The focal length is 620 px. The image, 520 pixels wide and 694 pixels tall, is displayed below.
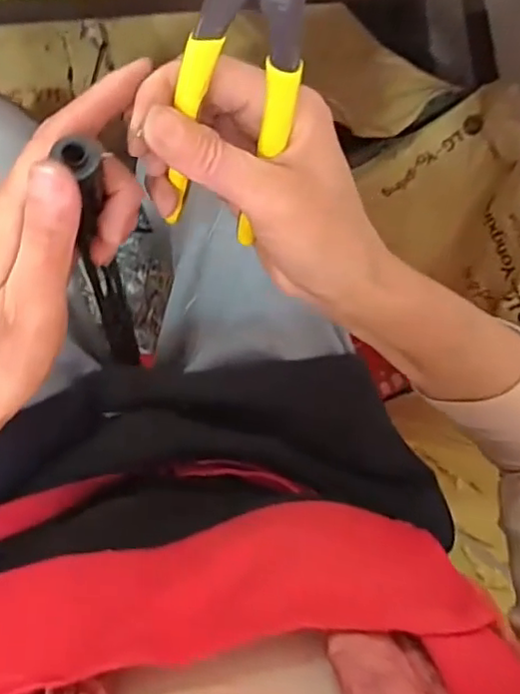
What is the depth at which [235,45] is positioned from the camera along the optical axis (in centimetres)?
80.4

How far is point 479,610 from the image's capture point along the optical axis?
26.9 cm

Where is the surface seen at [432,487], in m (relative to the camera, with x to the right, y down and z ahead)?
(0.140, 0.116, 0.585)

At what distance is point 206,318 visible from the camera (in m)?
0.512

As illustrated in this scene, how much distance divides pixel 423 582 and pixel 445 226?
0.834 metres

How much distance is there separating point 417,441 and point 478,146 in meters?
0.438

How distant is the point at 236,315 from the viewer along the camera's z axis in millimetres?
496

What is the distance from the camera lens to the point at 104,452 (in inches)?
19.18

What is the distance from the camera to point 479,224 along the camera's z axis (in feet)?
3.268

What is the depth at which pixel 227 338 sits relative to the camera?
51.0 centimetres

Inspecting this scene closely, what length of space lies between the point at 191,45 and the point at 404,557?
235 mm

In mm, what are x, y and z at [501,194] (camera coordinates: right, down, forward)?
(335, -228, 952)

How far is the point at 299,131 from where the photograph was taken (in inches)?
9.58

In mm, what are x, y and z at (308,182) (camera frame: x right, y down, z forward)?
(17, -66, 244)

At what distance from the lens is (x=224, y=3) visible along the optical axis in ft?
0.644
